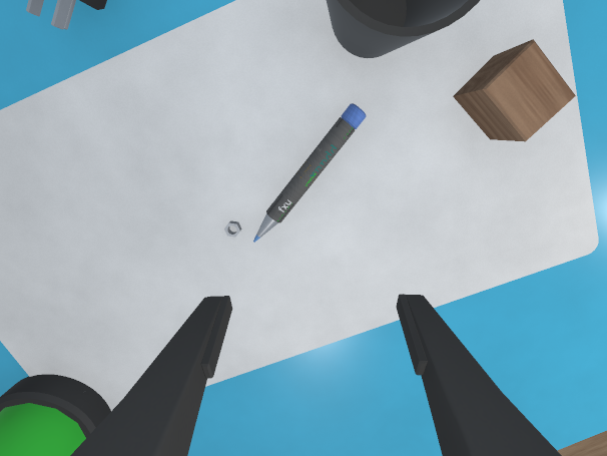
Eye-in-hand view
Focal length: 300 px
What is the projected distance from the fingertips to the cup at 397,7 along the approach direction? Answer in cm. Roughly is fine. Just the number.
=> 14
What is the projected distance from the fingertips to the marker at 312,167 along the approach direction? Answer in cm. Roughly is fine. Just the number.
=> 11
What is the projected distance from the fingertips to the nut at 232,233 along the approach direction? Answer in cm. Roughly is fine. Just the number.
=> 10
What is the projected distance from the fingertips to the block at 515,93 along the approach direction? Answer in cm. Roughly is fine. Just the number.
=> 9
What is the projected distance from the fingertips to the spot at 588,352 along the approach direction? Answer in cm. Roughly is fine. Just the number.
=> 8
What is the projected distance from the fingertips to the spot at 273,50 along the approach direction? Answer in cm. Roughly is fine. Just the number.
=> 14
